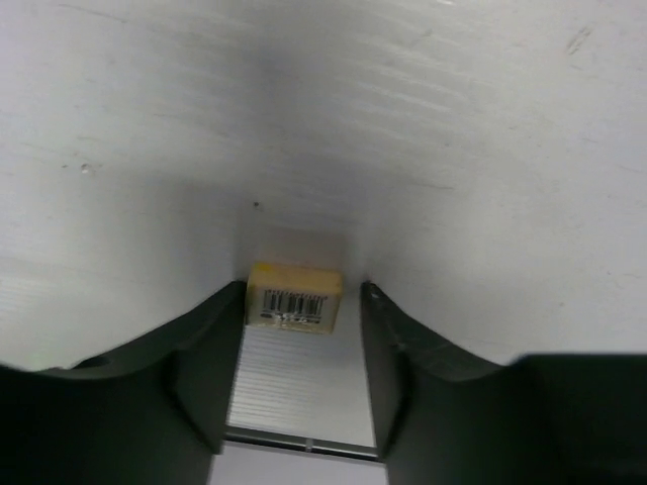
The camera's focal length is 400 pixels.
beige eraser in view = Yes
